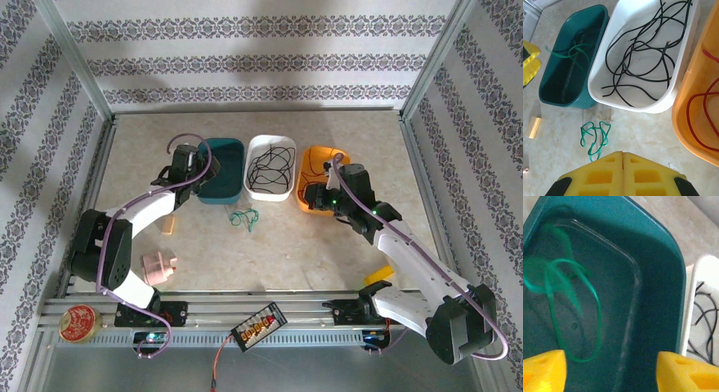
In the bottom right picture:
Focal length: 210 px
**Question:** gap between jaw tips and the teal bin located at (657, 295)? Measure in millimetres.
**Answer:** The fingertips are 156 millimetres from the teal bin located at (657, 295).

